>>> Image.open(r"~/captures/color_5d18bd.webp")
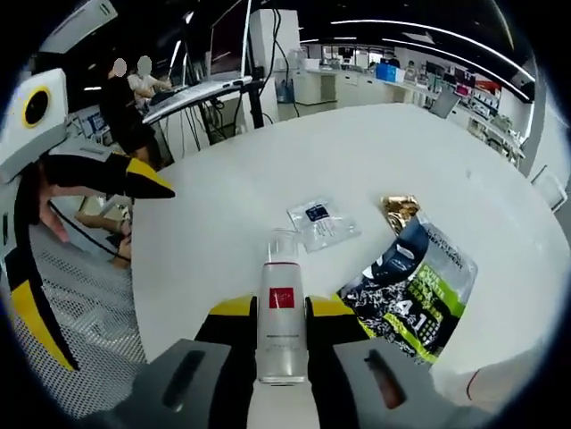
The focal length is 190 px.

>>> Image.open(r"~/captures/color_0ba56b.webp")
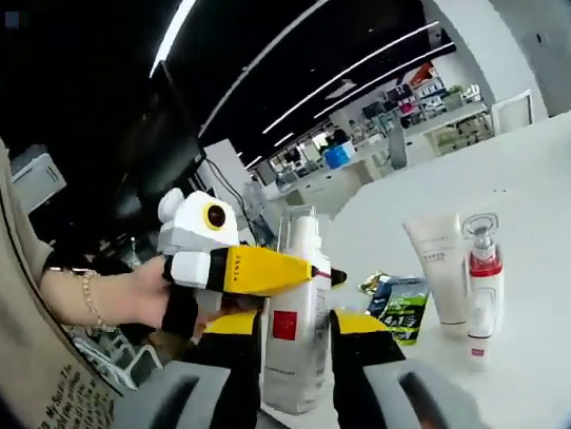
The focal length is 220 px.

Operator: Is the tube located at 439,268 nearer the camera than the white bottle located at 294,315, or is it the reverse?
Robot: white bottle
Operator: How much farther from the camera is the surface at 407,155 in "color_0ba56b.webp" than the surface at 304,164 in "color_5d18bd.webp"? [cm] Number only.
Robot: 144.5
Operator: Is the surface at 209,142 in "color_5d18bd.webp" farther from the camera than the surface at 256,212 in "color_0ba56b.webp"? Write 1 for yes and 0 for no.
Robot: 0
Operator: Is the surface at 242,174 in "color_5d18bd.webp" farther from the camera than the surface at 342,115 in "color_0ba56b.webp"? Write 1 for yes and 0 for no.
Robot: 0
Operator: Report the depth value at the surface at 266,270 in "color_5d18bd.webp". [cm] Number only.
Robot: 12.1
